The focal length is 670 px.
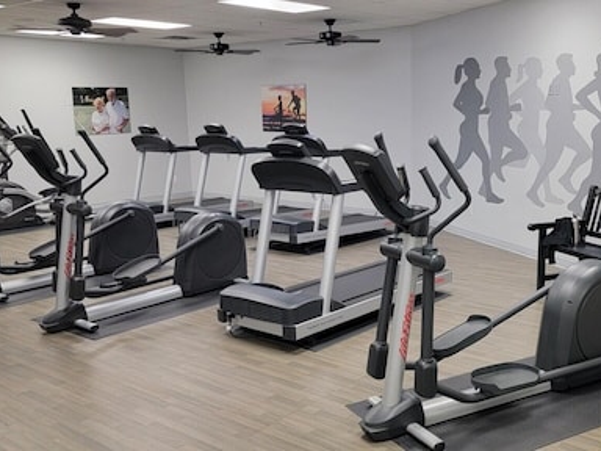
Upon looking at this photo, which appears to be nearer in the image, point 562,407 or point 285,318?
point 562,407

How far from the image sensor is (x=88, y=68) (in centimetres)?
1108

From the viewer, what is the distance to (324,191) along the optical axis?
4.41 m

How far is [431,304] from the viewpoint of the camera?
2988 mm

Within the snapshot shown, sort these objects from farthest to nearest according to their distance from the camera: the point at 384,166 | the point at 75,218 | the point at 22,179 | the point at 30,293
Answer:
the point at 22,179 → the point at 30,293 → the point at 75,218 → the point at 384,166

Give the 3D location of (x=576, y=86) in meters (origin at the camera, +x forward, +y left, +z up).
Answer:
(6.06, -2.55, 1.28)

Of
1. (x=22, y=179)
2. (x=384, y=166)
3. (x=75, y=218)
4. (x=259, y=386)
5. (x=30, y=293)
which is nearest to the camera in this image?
(x=384, y=166)

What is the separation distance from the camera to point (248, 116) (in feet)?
38.5

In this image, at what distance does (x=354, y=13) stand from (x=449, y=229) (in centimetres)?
293

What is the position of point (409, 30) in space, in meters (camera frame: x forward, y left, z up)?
(8.97, -1.46, 2.62)

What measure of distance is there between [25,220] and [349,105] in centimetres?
486

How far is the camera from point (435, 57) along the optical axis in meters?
8.39

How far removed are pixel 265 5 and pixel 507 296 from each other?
4036 mm

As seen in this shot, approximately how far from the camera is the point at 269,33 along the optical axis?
985 centimetres

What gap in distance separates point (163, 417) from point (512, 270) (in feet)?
13.4

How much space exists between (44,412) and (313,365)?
153 cm

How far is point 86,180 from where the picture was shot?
10.9m

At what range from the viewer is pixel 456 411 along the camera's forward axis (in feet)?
10.8

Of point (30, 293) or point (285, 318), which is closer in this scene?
point (285, 318)

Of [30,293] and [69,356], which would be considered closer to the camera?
[69,356]

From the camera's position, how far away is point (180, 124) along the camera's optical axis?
12.6 meters

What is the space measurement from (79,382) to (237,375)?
922 mm

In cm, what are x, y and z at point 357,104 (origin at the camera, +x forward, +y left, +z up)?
(993, -85, 180)
